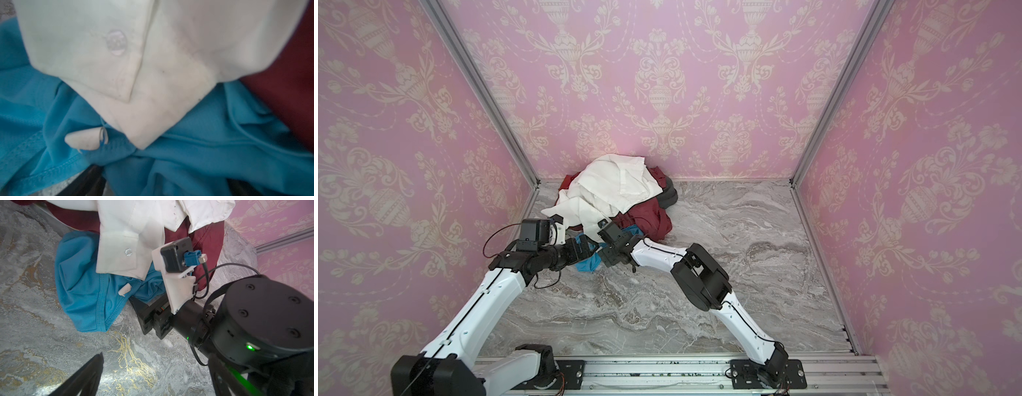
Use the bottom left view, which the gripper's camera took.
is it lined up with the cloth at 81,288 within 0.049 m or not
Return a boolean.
False
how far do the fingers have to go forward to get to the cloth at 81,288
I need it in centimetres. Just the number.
9.5
